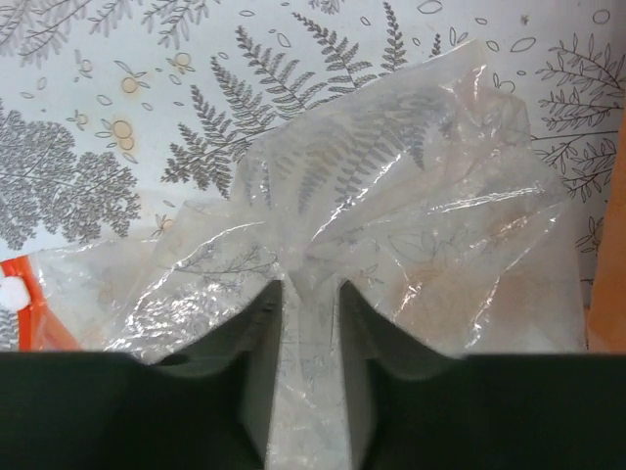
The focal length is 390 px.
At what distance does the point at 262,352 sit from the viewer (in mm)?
90

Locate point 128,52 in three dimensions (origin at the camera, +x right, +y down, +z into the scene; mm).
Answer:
(-97, -98, 200)

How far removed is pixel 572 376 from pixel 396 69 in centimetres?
17.6

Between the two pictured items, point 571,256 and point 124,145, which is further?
point 124,145

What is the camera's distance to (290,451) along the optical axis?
246 millimetres

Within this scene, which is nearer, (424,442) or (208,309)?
(424,442)

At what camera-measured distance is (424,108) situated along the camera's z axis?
0.184 m

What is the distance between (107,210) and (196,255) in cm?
6.0

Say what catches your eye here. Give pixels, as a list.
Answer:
- clear zip-top bag [391, 206]

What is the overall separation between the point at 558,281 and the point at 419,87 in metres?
0.120

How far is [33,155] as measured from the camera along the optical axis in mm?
223

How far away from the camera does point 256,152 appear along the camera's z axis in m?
0.202

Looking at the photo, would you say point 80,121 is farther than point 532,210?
Yes

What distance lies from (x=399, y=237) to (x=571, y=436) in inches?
6.85

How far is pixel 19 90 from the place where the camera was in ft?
0.706

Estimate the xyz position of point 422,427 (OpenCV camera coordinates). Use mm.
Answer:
(13, 23, 46)

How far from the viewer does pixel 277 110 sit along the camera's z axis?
0.195 m

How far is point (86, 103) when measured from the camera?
0.691 ft
